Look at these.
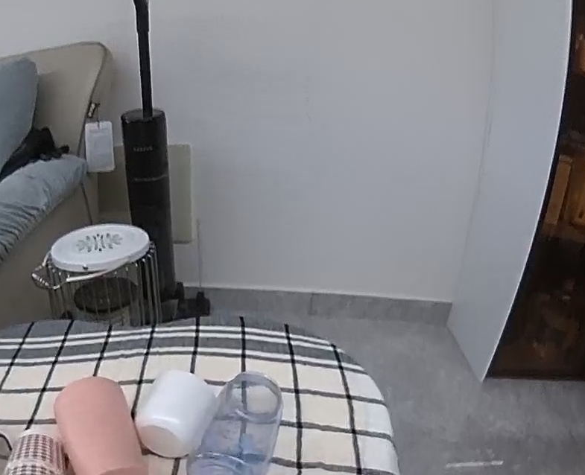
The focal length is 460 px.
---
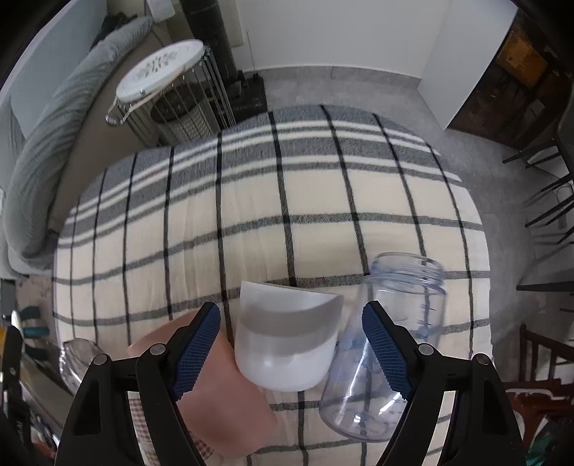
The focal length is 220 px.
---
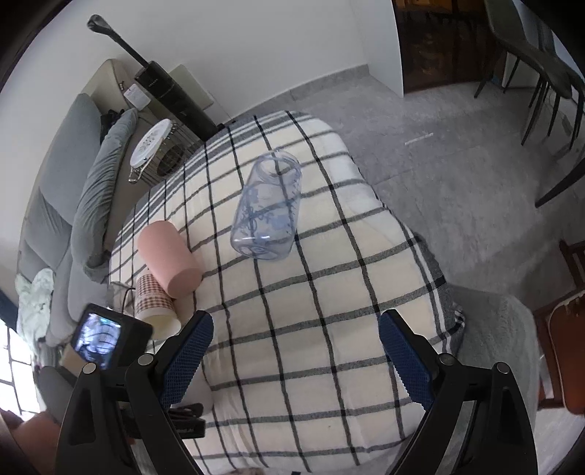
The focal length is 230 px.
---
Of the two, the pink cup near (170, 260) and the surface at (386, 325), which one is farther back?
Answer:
The pink cup near (170, 260)
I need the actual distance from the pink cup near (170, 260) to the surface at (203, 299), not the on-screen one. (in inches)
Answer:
About 2.8 in
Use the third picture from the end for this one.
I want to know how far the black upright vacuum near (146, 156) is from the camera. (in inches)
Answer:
About 41.7 in
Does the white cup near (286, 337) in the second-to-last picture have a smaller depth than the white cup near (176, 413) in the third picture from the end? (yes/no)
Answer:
Yes
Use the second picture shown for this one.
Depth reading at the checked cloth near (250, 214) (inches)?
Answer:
About 7.4 in
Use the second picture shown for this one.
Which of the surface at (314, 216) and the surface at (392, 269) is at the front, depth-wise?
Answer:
The surface at (392, 269)
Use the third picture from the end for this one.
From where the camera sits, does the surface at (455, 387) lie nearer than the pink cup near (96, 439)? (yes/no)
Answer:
No
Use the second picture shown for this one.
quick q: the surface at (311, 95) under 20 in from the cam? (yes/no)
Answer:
No
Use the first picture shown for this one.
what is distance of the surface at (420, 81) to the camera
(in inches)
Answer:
About 50.6 in
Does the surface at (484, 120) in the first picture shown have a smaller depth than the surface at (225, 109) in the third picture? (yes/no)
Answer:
No
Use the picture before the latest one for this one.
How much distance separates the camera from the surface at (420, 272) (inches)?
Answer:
About 5.3 in
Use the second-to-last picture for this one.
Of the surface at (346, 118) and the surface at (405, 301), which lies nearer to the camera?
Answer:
The surface at (405, 301)
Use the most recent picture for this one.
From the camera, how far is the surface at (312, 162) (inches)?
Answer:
About 11.7 in
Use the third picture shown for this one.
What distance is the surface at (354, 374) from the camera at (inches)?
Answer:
About 7.7 in
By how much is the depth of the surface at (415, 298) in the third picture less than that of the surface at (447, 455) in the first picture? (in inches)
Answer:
32.2 in
